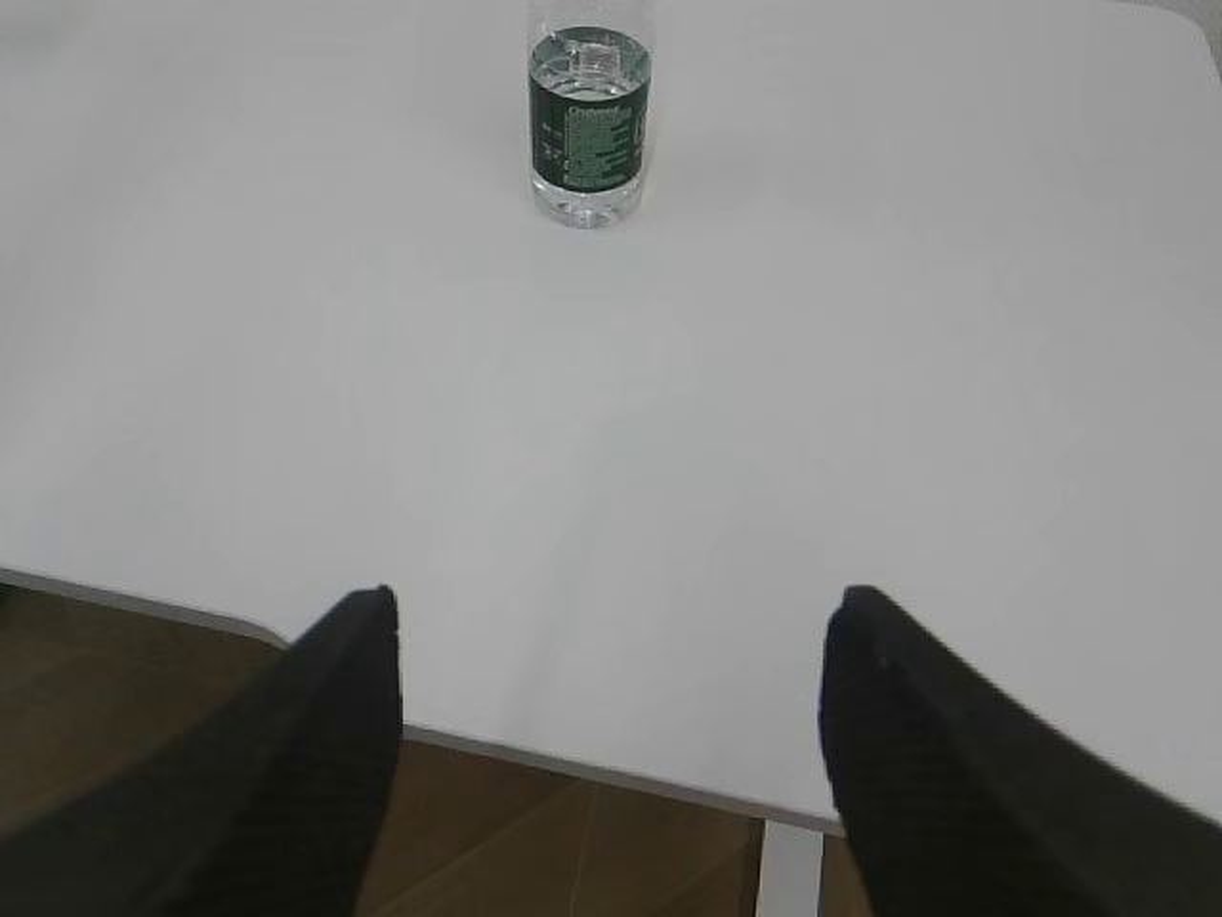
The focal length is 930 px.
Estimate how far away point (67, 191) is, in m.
0.48
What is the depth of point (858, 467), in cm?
41.5
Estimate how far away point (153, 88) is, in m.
0.54
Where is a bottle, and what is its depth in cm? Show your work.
Location: (589, 125)
Edge pixels: (529, 114), (648, 114)
Span in the image = 648 − 529 = 119 px
Physical span ≈ 5.7 cm
Distance = focal length × physical span ÷ span in the image = 930 × 5.7 ÷ 119 = 44.5 cm
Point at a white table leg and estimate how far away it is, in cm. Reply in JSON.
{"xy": [787, 870], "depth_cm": 85.7}
